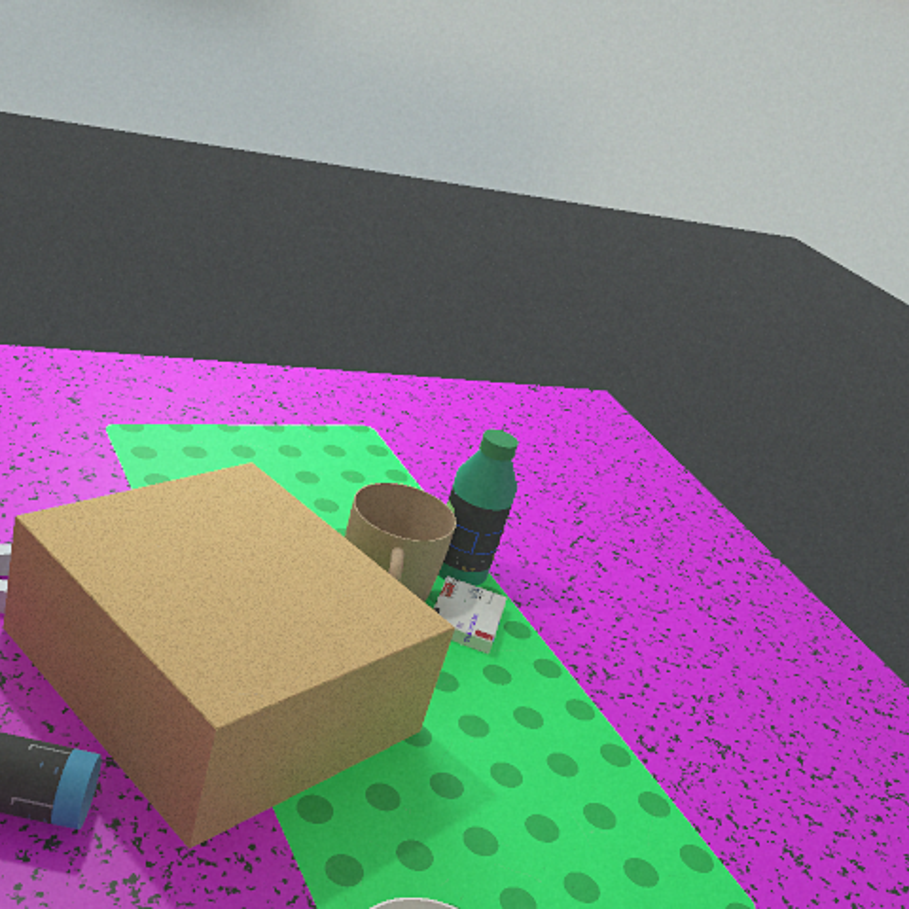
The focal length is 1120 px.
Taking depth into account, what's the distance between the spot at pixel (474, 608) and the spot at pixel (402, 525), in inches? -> 3.9 inches
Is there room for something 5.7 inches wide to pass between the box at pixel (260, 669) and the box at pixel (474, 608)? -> No
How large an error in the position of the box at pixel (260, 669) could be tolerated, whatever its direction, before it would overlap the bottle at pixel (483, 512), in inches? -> 6.1 inches
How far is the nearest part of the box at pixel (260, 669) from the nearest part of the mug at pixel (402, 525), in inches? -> 1.6 inches
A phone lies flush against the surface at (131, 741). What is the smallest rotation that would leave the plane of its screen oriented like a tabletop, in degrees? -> 90°
